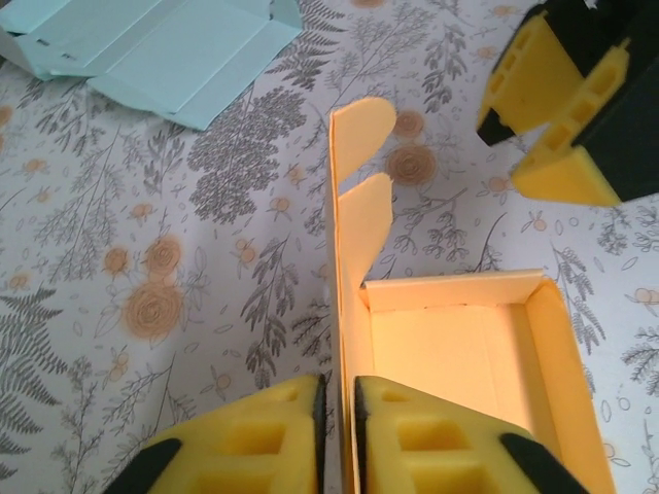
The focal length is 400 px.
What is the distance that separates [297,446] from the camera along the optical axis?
0.202ft

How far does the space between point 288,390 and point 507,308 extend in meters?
0.204

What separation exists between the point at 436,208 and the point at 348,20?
9.00 inches

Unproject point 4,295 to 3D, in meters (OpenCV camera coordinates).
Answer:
(-0.256, 0.038, 0.310)

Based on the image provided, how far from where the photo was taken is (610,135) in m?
0.142

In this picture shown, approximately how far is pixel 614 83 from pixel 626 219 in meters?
0.168

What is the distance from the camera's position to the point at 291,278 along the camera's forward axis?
11.19 inches

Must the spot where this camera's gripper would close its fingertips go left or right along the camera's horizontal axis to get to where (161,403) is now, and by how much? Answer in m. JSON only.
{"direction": "left", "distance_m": 0.113}

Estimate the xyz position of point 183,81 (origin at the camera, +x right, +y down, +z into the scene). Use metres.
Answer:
(-0.143, -0.159, 0.383)

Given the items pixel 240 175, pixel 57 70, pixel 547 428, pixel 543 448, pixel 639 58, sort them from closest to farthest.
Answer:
pixel 543 448 < pixel 639 58 < pixel 547 428 < pixel 240 175 < pixel 57 70

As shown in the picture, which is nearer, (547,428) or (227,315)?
(547,428)

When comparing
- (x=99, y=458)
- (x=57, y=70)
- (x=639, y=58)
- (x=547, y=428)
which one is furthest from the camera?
(x=57, y=70)

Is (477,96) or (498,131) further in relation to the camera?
(477,96)

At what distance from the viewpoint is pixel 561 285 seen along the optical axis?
0.844ft

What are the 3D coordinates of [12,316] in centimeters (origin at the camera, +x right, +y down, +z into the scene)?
(-24.3, 5.2, 30.1)

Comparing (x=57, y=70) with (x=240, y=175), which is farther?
(x=57, y=70)

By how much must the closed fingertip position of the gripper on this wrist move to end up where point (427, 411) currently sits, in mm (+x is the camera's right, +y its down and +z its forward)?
(15, -5, -22)

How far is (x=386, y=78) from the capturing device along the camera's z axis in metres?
0.354

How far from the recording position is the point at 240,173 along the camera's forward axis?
0.330 meters

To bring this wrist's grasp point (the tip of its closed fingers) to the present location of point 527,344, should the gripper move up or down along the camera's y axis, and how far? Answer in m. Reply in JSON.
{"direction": "down", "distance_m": 0.024}

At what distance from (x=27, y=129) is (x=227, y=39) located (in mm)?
214

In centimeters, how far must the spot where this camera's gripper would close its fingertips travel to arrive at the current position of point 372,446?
3.1

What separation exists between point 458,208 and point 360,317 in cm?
11.5

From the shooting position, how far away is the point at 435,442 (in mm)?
71

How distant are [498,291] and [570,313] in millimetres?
55

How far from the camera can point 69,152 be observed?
0.367 m

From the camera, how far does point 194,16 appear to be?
42.3 cm
